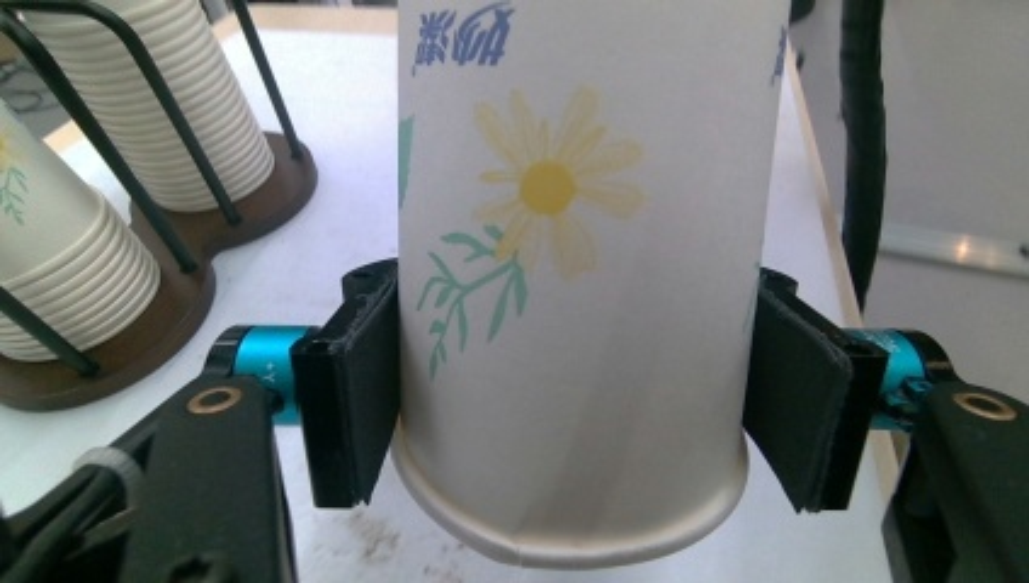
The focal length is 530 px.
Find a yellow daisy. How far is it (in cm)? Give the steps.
Location: (561, 163)
Edges: (489, 183), (624, 183)
Apparent size = 624 - 489 = 135 px
Physical size ~ 1.7 cm
Depth = focal length * physical size / apparent size = 530 * 1.7 / 135 = 6.7 cm
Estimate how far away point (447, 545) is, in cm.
18.5
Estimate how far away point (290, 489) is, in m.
0.198
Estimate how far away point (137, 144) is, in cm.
26.5
